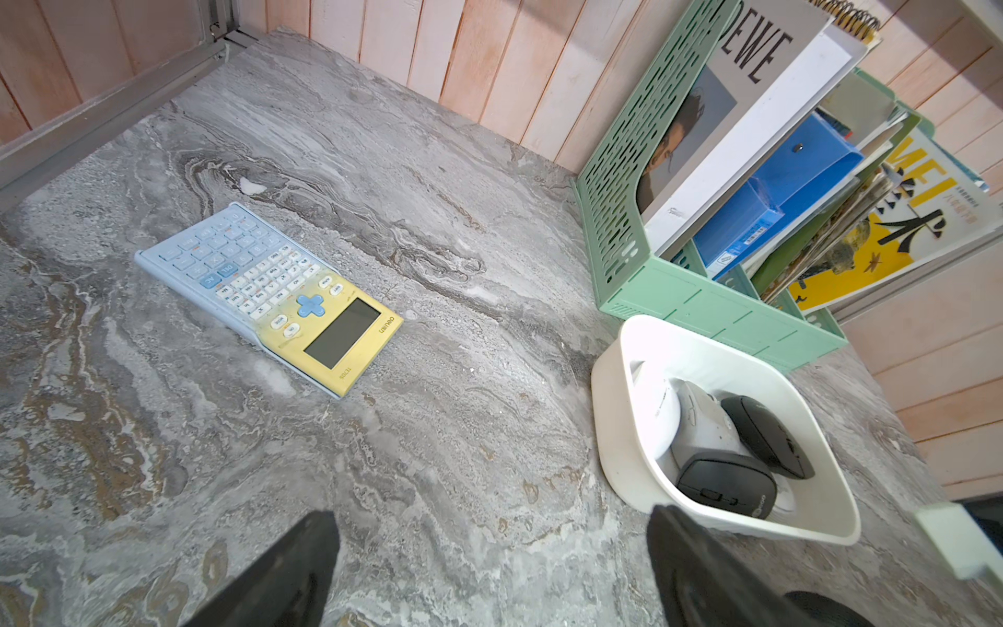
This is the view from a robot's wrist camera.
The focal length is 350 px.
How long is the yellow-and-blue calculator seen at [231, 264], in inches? Around 6.3 in, longest side.
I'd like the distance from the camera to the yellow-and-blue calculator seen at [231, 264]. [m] It's roughly 0.251 m from the lens.
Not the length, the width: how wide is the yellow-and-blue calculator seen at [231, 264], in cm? Something like 7.9 cm.
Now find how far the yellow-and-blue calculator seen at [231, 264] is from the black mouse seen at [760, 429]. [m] It comes to 0.475 m.
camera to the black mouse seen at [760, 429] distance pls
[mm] 340 mm or so.
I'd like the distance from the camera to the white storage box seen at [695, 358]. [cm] Roughly 36.7 cm from the viewpoint.
